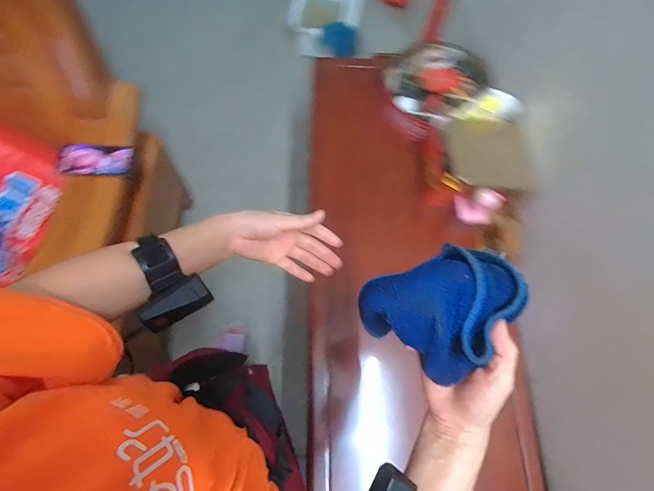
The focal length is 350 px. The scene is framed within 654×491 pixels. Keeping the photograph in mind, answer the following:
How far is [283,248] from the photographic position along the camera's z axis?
472mm

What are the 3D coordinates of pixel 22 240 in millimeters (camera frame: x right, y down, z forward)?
(-743, -12, 859)

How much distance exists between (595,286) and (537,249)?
137 mm

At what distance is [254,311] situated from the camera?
4.193ft

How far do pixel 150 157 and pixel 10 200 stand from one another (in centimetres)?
33.0

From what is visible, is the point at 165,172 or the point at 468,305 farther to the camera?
the point at 165,172

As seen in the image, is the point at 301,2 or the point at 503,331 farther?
the point at 301,2

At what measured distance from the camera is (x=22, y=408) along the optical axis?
0.556 feet

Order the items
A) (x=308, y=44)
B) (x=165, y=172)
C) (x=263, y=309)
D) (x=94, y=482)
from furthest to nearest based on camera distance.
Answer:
1. (x=308, y=44)
2. (x=263, y=309)
3. (x=165, y=172)
4. (x=94, y=482)

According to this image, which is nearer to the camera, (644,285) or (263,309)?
(644,285)

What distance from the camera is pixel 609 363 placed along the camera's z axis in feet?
1.751

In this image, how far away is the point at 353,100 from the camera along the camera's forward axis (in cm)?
92.5

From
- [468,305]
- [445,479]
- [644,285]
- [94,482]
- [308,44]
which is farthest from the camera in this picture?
[308,44]

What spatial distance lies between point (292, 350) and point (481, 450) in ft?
3.117

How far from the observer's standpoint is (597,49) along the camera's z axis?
650 millimetres

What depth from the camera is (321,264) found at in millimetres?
482

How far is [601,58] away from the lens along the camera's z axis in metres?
0.638

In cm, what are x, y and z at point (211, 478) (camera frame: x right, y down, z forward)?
(-7.4, 14.8, 22.5)

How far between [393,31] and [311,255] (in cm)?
185.1

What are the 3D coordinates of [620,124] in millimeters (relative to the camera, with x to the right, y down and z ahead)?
(490, -202, 589)

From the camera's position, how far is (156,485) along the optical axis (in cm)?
18.8

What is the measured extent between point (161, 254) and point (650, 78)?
29.46 inches

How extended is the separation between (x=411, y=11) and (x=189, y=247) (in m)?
1.930
